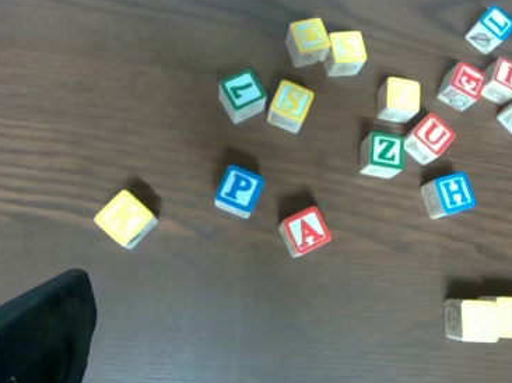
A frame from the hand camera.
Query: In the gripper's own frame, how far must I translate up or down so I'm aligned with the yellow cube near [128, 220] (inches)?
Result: Move 5.0 in down.
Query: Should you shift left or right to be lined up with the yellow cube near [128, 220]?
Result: Left, no doubt.
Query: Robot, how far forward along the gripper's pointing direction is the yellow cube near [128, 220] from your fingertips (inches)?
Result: 7.7 in along the approach axis.
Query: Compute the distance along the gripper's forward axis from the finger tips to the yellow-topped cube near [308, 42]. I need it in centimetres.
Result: That'd be 32.6 cm.
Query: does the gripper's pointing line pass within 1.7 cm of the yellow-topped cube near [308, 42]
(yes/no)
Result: No.
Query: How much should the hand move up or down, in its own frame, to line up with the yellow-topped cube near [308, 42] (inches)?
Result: Move 1.2 in down.
